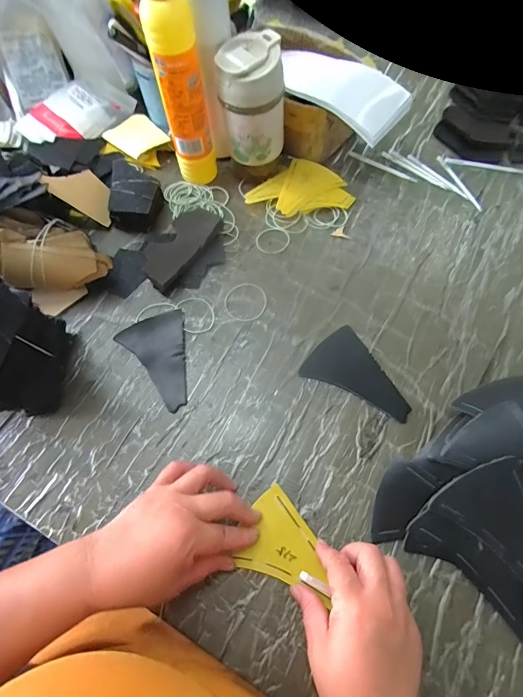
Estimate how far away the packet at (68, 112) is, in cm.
58.4
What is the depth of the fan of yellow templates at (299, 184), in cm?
53.1
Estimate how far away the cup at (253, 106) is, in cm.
46.9
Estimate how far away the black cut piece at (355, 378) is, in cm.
42.3
